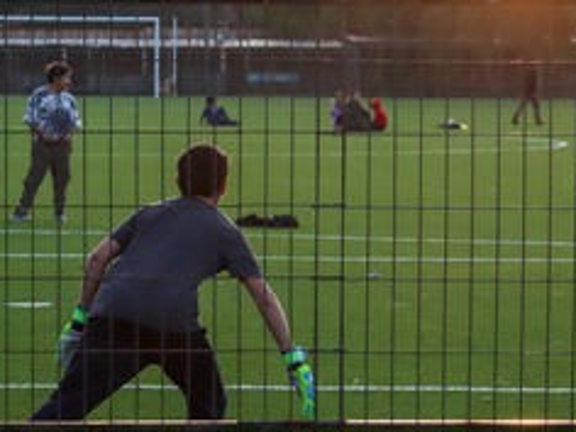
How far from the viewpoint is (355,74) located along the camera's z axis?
315 inches

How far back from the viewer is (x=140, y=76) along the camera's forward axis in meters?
8.83

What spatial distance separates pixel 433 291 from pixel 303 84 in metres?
12.1

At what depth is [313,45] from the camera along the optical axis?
7672 mm

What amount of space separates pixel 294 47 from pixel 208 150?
2017mm

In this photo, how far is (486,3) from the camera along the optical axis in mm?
7298

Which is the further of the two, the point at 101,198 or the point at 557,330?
the point at 101,198

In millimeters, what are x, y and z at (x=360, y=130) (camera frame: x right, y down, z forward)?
(221, -262, 7614)

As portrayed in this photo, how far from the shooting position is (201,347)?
10.0m

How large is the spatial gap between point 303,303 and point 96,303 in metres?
9.72

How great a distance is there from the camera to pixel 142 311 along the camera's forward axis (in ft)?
33.1

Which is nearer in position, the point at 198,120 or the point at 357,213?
the point at 198,120

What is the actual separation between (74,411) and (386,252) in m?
14.4

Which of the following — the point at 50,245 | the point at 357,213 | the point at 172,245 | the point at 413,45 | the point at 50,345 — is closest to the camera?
the point at 413,45

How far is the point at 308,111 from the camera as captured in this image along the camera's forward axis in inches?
383

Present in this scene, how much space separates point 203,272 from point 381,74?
74.1 inches

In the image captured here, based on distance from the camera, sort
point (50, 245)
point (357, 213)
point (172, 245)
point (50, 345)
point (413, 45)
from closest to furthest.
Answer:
point (413, 45) → point (172, 245) → point (50, 345) → point (50, 245) → point (357, 213)

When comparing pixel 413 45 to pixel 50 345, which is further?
pixel 50 345

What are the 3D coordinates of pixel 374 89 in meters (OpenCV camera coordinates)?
(0.29, -0.43, 8.41)

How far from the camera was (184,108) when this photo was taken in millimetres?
9577

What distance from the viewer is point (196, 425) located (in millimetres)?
7547

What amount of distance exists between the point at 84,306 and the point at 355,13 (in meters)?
2.16

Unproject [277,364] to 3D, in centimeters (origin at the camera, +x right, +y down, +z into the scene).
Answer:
(-7, 96, 1606)
